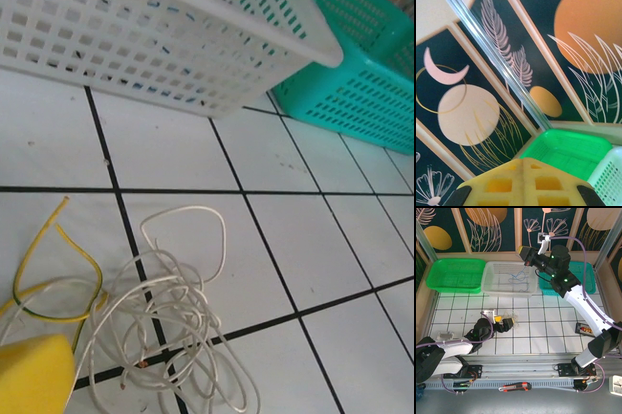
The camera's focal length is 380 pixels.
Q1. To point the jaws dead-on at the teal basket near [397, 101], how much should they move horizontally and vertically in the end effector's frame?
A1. right 15 centimetres; up 1 centimetre

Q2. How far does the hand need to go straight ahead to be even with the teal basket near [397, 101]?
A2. 34 centimetres

